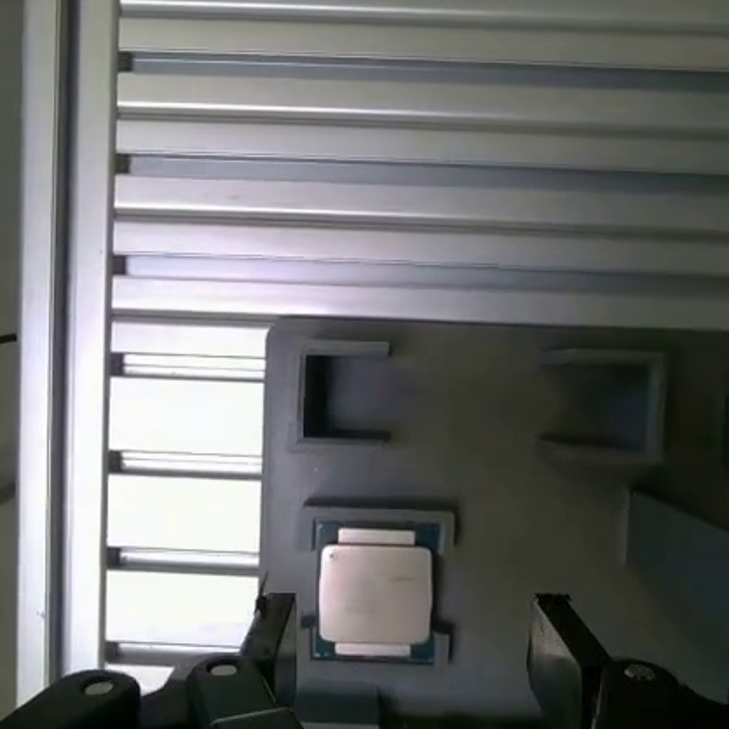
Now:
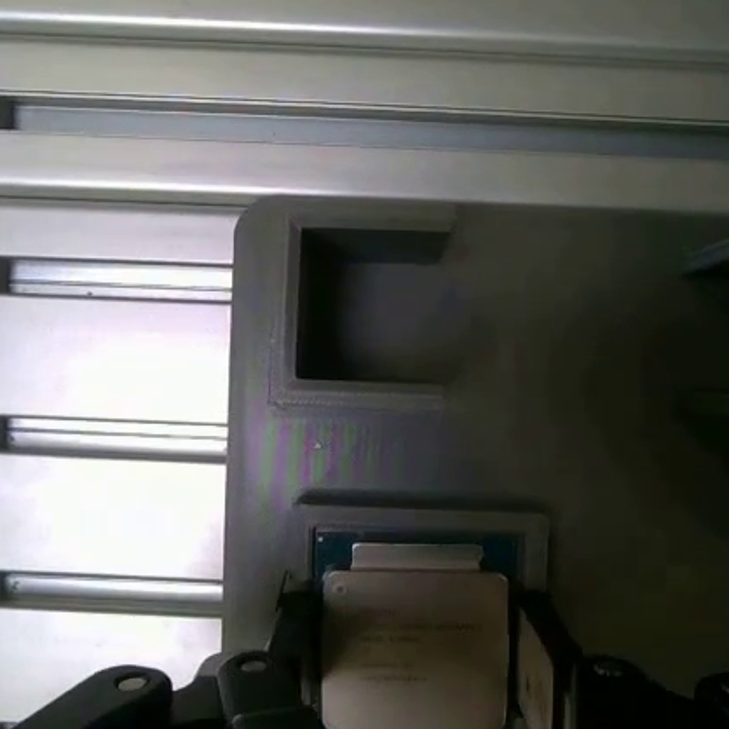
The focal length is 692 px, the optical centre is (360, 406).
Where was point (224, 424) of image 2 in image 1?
[260, 457]
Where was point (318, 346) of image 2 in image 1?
[316, 410]
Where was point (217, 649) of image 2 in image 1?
[254, 595]
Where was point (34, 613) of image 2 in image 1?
[139, 573]
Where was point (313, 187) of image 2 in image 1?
[313, 310]
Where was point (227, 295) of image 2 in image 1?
[261, 375]
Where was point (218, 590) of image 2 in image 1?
[256, 559]
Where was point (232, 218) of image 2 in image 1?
[264, 329]
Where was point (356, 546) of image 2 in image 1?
[341, 531]
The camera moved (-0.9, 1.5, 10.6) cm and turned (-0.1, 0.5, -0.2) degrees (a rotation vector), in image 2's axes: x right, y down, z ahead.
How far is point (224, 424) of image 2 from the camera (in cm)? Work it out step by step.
Match in image 1: (260, 457)
Lens distortion: small
With the camera's turn undone = (260, 457) rotated by (0.1, -0.5, 0.2) degrees = (254, 455)
Parallax in y = 455 − 424 = 31 px
Pixels from centre = 455 − 406 = 49 px
Depth = (focal length × move down − pixels from centre × move ahead) ÷ parallax = (692 × 1.5 − 49 × 10.6) ÷ 31 = (1038 − 519.4) ÷ 31 = 518.6 ÷ 31 = 16.7 cm
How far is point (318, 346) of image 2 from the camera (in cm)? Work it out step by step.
Match in image 1: (316, 410)
Lens distortion: small
With the camera's turn undone = (316, 410) rotated by (0.1, -0.5, 0.2) degrees = (310, 409)
Parallax in y = 409 − 346 = 63 px
Pixels from centre = 409 − 406 = 3 px
Depth = (focal length × move down − pixels from centre × move ahead) ÷ parallax = (692 × 1.5 − 3 × 10.6) ÷ 63 = (1038 − 31.8) ÷ 63 = 1006.2 ÷ 63 = 16.0 cm
